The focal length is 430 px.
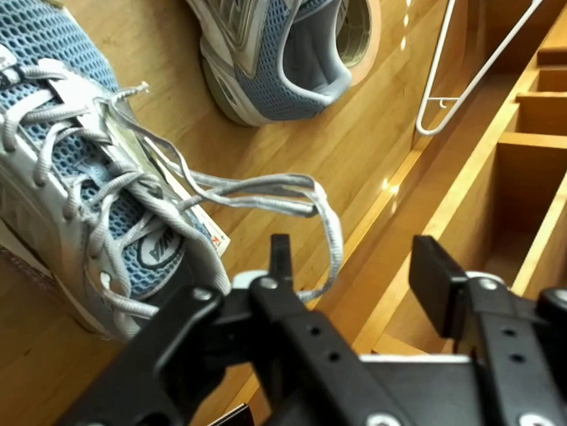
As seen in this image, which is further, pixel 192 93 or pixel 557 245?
pixel 557 245

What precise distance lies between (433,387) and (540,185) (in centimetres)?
46.3

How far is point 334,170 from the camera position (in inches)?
21.21

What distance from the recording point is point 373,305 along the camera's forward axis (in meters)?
0.551

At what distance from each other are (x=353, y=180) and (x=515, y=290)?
0.265 metres

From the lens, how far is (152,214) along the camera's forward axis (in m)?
0.205

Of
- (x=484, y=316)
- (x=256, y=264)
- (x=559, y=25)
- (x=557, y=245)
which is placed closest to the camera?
(x=484, y=316)

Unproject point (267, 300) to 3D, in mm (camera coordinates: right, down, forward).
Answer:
(-4, 23, 115)

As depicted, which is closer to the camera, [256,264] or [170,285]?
[170,285]

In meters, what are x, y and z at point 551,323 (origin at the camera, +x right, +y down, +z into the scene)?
(0.071, 0.029, 0.117)

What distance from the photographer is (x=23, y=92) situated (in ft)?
0.604

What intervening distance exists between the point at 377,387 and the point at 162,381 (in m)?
0.042

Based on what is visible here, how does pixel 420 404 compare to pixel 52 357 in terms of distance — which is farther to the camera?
pixel 52 357

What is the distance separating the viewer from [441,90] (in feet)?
2.285

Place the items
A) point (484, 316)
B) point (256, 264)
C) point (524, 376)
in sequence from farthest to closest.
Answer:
point (256, 264) → point (484, 316) → point (524, 376)

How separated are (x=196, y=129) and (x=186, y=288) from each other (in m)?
0.283

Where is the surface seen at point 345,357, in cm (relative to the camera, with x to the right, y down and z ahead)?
(1.2, 2.9, 8.7)

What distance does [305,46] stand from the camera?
0.366 metres

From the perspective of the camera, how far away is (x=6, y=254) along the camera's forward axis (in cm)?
28.4

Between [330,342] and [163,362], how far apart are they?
3.5 cm

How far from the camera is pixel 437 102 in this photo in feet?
2.217

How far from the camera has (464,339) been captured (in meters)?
0.114

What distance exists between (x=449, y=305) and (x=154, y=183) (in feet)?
0.449
